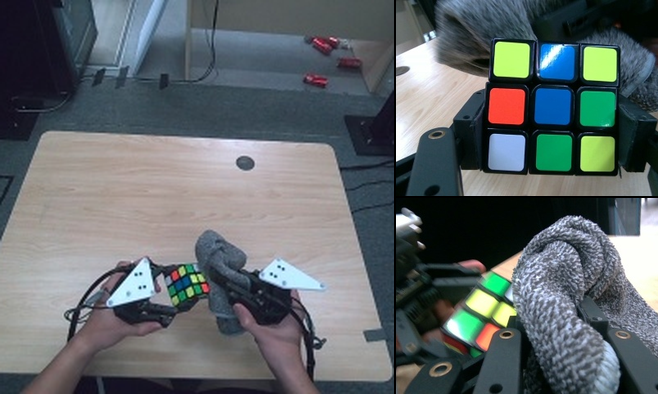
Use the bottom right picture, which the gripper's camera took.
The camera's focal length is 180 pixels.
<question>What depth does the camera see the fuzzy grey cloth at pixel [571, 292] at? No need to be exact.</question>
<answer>~0.08 m</answer>
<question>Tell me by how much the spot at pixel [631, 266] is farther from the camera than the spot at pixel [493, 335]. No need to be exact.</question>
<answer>~0.27 m</answer>
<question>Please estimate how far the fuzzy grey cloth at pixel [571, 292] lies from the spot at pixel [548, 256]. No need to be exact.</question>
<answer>~0.02 m</answer>
